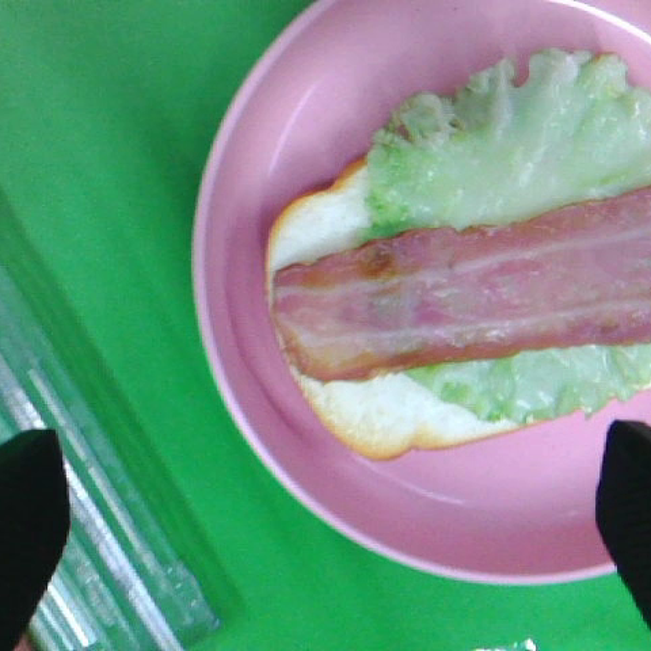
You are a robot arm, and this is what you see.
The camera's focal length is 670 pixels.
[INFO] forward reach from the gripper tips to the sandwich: 3.9 inches.
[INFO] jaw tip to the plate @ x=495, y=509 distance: 5.8 inches.
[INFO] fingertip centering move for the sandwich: Right 2.2 inches, up 0.2 inches.
